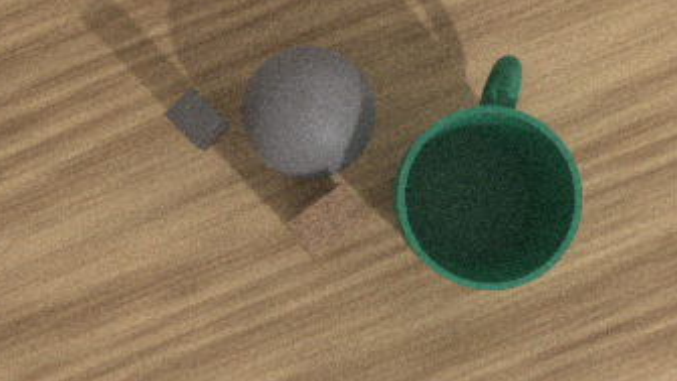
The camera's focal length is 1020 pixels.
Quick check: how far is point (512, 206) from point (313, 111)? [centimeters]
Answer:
13
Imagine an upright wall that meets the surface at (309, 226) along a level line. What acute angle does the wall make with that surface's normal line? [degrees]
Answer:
0
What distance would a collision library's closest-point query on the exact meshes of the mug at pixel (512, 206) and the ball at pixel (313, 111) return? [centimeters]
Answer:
2
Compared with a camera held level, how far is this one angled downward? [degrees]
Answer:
88
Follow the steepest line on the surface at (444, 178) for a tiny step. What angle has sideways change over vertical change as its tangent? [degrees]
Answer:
90
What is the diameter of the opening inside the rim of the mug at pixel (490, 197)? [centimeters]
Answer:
8
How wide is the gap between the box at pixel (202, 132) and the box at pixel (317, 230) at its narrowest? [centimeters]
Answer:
6
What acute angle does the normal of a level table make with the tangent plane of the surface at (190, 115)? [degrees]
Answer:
90
